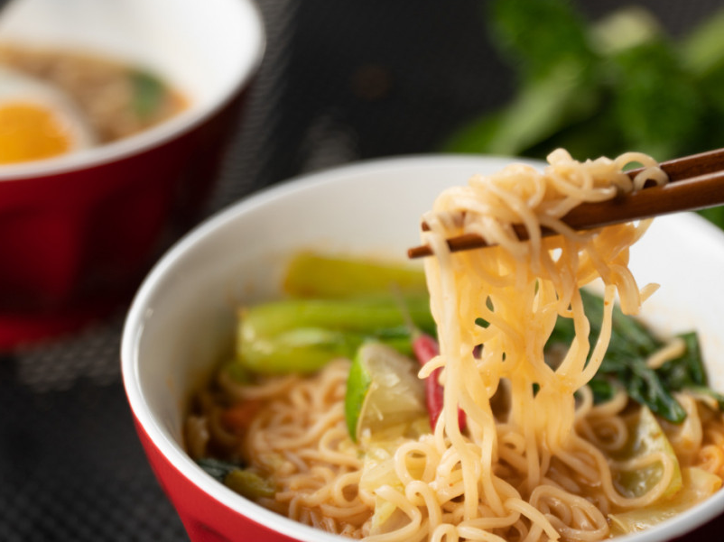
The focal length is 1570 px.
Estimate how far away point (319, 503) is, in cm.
34.0
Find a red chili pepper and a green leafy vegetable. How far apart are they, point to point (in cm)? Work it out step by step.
Red chili pepper: pixel (432, 381), depth ≈ 35.6 cm
Green leafy vegetable: pixel (321, 331), depth ≈ 38.0 cm
Offset in the image plane ≈ 2.7 cm
Depth offset = 38.0 − 35.6 = 2.4 cm
Distance = √(offset in the image plane² + depth offset²) = √(2.7² + 2.4²) = 3.6 cm
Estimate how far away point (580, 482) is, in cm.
34.1
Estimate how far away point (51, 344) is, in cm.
44.6
